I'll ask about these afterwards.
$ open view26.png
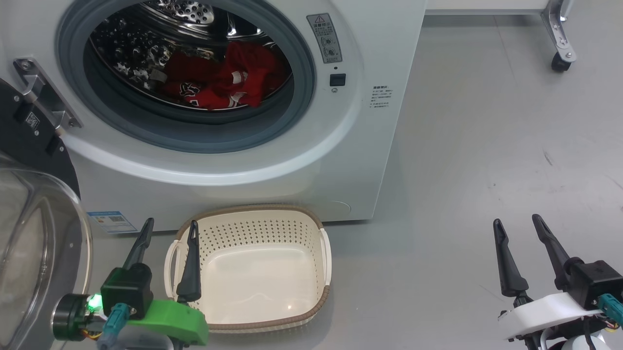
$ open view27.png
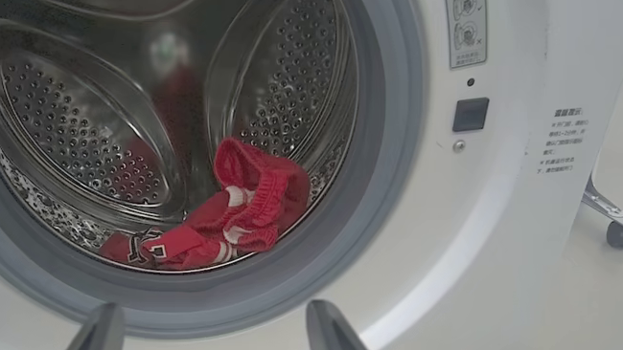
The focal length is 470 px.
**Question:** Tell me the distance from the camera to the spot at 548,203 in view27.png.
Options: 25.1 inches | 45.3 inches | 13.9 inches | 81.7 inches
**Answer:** 13.9 inches

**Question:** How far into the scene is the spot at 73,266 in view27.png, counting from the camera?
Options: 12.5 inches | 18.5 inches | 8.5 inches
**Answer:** 12.5 inches

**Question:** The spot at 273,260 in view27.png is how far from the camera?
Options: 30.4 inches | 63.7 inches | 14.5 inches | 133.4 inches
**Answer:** 14.5 inches

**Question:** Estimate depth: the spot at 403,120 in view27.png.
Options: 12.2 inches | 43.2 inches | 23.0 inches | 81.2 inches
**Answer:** 12.2 inches

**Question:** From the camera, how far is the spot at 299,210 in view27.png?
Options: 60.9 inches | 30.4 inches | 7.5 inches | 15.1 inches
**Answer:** 15.1 inches

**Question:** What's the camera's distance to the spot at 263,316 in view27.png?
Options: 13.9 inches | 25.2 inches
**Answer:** 13.9 inches

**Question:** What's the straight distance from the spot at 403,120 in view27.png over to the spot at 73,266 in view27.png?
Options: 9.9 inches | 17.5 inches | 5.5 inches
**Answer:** 9.9 inches

